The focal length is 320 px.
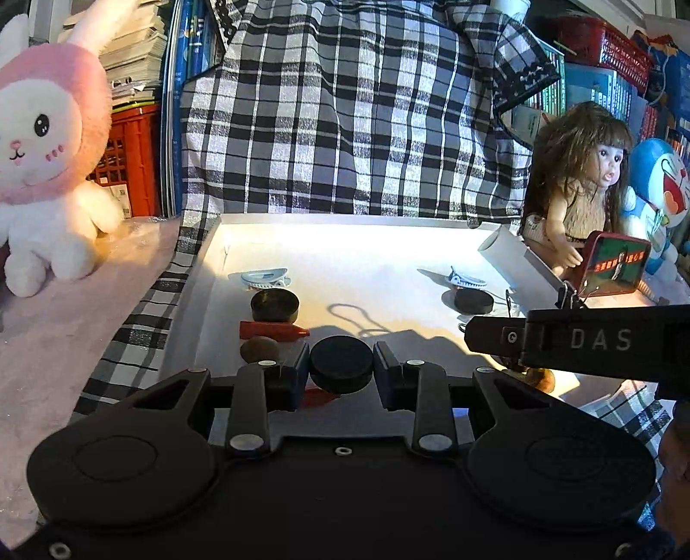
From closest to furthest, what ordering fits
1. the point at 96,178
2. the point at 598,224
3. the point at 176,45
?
the point at 176,45 → the point at 96,178 → the point at 598,224

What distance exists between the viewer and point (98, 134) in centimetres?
20.4

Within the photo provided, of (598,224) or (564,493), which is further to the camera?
(598,224)

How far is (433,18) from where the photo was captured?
0.299 meters

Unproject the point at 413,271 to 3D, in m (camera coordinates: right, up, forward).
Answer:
(0.065, -0.001, 0.290)

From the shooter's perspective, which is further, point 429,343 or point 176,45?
point 176,45

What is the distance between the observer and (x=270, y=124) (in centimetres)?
28.3

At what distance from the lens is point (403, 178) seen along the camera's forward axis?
0.328 m

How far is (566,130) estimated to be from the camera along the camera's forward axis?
0.297m

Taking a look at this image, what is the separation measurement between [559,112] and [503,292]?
0.382m

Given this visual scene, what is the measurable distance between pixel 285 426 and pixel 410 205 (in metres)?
0.256

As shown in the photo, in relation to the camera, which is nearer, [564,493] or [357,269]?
[564,493]

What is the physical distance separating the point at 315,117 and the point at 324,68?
2.42 inches

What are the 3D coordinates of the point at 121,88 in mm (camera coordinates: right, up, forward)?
(-222, 184, 227)

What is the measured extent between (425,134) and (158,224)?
0.315 meters

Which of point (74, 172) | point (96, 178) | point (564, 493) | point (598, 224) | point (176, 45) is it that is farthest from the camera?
point (598, 224)

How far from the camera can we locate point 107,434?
0.050 meters

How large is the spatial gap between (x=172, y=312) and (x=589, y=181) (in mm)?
470

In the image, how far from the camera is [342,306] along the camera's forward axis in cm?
24.1

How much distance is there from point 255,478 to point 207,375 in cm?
4.6

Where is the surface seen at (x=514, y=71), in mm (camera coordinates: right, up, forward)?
(184, 214, 259)

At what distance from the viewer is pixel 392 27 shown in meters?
0.282

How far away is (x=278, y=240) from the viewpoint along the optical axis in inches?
11.57
